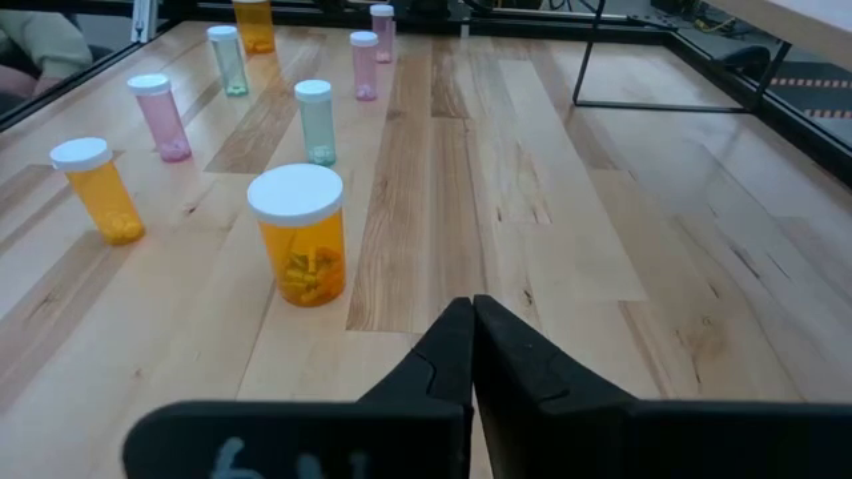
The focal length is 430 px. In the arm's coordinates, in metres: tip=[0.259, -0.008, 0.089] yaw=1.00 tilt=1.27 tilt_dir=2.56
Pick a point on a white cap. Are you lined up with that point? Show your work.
White cap: pixel (296, 194)
Spot straight below the gripper: below the image
Gap right in the image: about -0.075 m
Gap up in the image: about 0.098 m
Image right, in the arm's axes = (cos(yaw), sin(yaw)) = (cos(1.00), sin(1.00)) = (0.540, 0.841)
Image up, in the arm's axes = (-sin(yaw), cos(yaw)) = (-0.841, 0.540)
Move = gap right * image right + gap up * image up = -0.075 * (0.540, 0.841) + 0.098 * (-0.841, 0.540) = (-0.123, -0.010) m
New position = tip + move = (0.259, -0.008) + (-0.123, -0.010) = (0.136, -0.018) m
Distance to move = sqrt((-0.123)^2 + (-0.010)^2) = 0.123 m
Lined up (within 0.02 m)? 0.123 >= 0.02, so no
